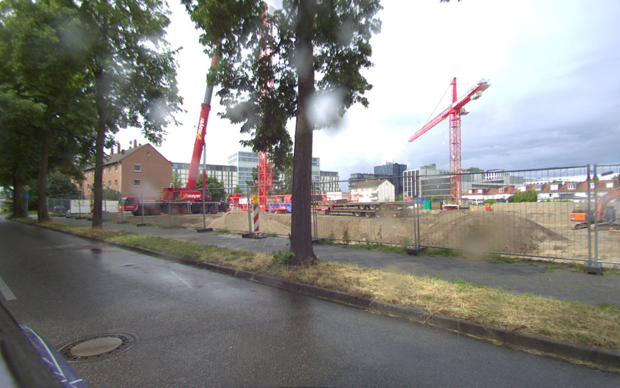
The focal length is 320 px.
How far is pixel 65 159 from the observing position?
1289 inches

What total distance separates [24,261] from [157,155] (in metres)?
60.1

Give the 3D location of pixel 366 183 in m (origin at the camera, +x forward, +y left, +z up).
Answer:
(9.24, -1.77, 0.27)

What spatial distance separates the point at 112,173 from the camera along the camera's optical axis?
61749 mm

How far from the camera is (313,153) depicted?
6626mm

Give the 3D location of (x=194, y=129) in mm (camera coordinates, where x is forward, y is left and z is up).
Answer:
(51815, 17738, 9866)

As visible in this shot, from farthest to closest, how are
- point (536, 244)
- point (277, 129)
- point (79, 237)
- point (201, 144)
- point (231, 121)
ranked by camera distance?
point (201, 144) > point (536, 244) > point (79, 237) > point (277, 129) > point (231, 121)

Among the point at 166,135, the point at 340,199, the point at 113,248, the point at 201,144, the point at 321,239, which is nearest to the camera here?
the point at 340,199

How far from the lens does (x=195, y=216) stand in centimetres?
4734

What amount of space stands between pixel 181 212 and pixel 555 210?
72.8 m

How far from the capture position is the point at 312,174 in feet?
21.3

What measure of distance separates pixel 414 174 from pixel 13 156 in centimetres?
3618

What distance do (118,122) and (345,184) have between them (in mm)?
14928

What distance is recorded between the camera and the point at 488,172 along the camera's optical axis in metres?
7.06

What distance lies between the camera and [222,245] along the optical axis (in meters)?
10.6

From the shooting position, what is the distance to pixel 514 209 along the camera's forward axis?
74.2m

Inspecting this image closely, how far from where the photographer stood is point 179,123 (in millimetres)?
17950

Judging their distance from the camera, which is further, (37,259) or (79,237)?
(79,237)

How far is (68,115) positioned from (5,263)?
59.3 ft

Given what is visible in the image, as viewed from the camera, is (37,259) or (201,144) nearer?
(37,259)

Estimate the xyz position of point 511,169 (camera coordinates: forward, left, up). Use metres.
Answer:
(6.93, -4.43, 0.48)

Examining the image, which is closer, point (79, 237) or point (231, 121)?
point (231, 121)

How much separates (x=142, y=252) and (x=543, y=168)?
35.3 feet
